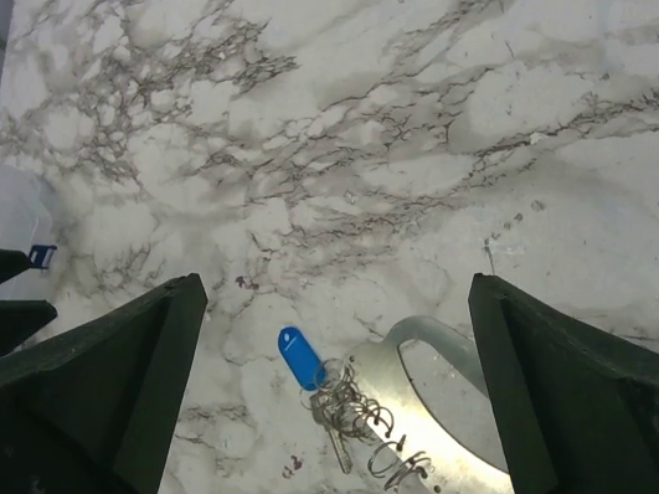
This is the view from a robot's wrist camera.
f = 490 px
Looking down the gripper's axis, the fingertips are behind the silver key at (340, 447) by 1 cm.
The blue key at (300, 356) sits 20 cm from the gripper's fingertips.
